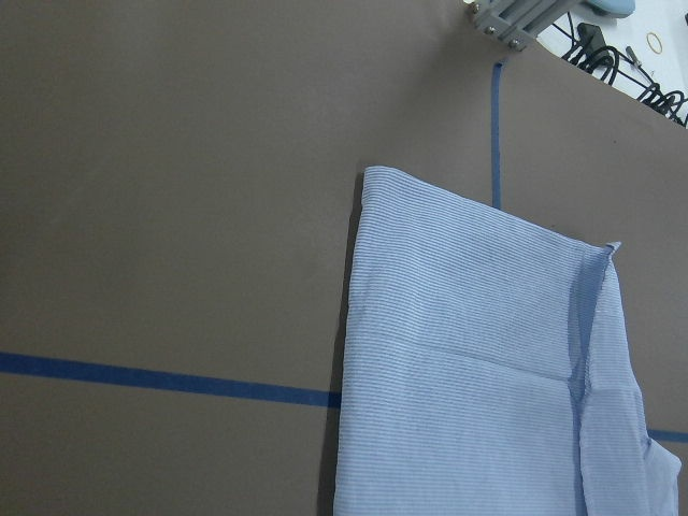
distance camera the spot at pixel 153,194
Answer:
About 308 mm
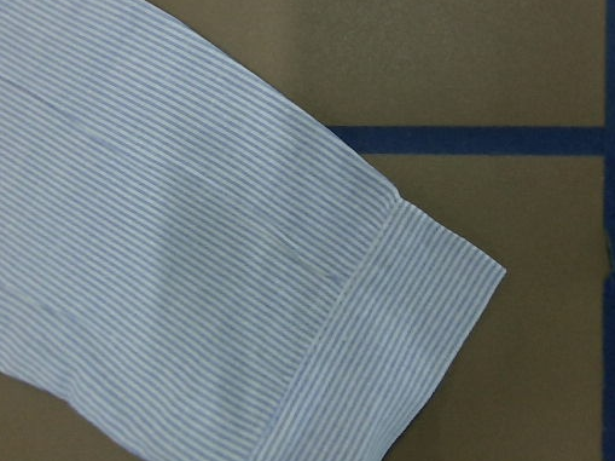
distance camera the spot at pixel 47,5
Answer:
About 210 mm
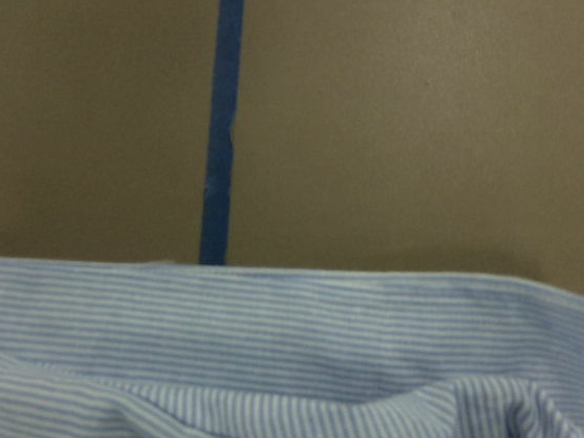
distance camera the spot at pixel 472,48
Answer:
About 199 mm
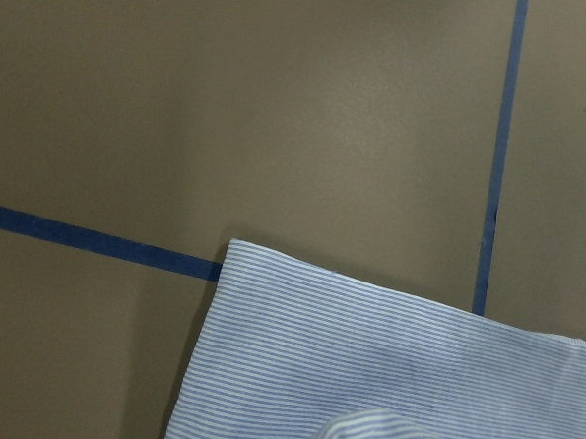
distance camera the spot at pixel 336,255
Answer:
About 261 mm
